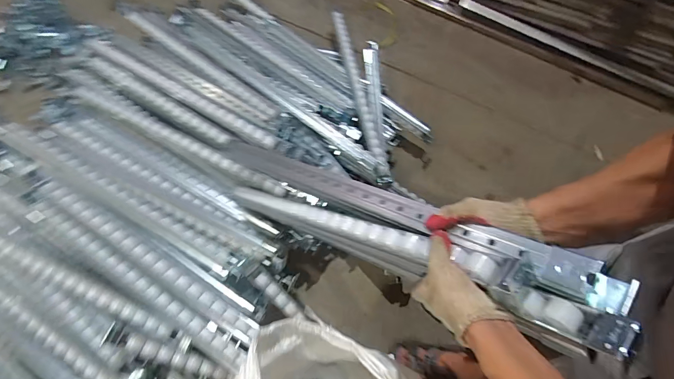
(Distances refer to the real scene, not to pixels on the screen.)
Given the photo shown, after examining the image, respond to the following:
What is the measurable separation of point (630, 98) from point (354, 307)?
53.79 inches

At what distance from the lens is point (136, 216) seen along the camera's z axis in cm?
97.4

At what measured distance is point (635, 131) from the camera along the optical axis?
1.41 meters

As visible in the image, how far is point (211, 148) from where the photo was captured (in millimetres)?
1081

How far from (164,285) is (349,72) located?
0.99m

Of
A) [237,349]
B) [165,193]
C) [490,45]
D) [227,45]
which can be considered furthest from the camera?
[490,45]

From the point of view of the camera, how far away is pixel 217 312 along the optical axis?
87.2 cm

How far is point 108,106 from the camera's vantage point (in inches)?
44.57

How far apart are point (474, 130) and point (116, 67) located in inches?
53.28

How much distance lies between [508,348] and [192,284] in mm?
737

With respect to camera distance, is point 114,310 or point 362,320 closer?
point 114,310

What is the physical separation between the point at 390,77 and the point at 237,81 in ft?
2.17

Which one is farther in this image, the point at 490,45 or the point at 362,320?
the point at 490,45

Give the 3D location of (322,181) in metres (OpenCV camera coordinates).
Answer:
(-0.027, -0.015, 0.675)

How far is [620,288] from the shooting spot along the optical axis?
1.251 ft

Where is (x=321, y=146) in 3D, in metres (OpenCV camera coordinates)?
(-0.054, -0.145, 1.230)

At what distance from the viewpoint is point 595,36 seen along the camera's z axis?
1499 mm

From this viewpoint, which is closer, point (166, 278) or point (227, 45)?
point (166, 278)

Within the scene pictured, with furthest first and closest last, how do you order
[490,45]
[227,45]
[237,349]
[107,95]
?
[490,45], [227,45], [107,95], [237,349]

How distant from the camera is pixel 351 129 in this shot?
1.33m

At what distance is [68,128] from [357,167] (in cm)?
90.9

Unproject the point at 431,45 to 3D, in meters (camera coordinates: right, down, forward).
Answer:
(0.415, -0.635, 1.604)

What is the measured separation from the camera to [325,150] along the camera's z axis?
1242mm
